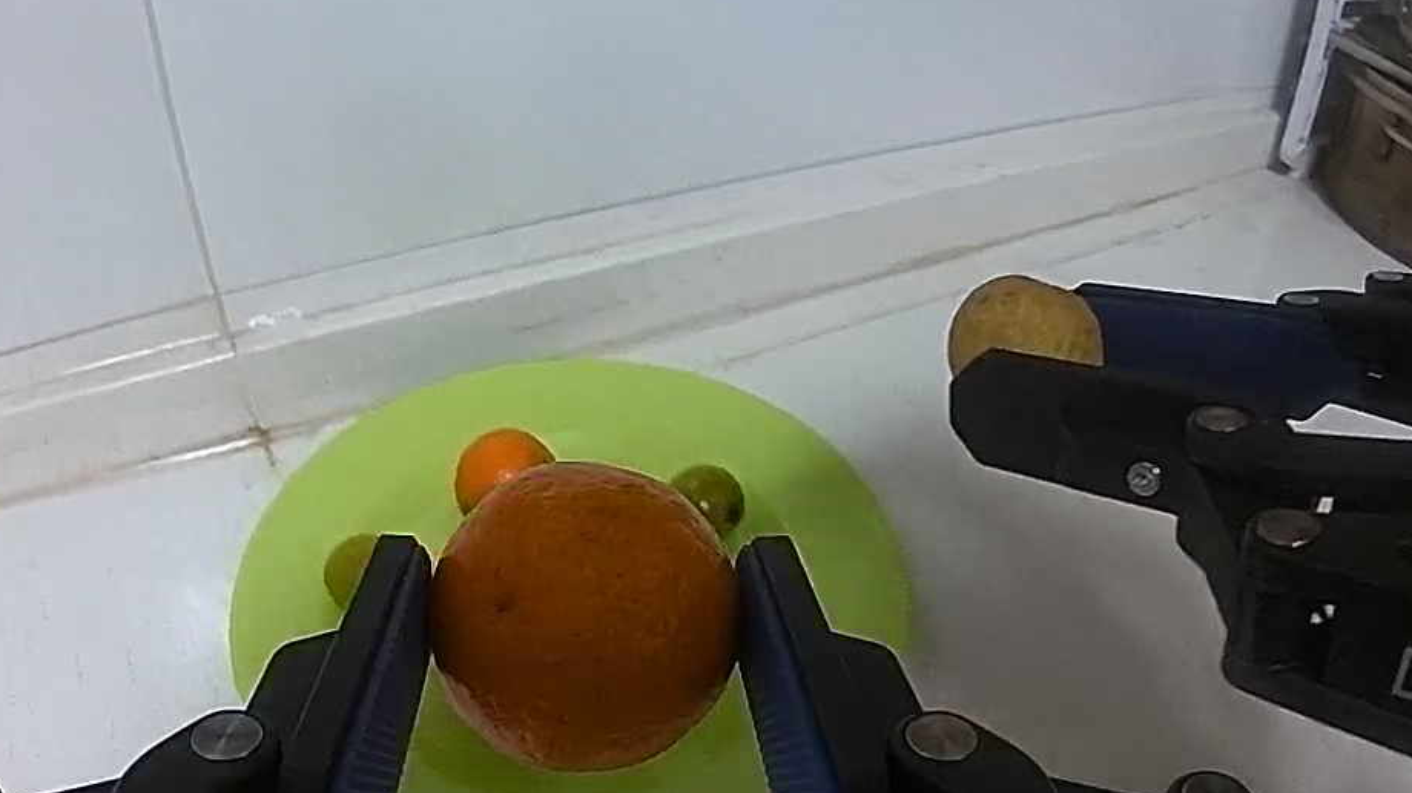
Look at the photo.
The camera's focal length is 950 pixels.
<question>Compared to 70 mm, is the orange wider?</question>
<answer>No</answer>
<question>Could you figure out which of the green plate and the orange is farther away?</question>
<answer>The green plate</answer>
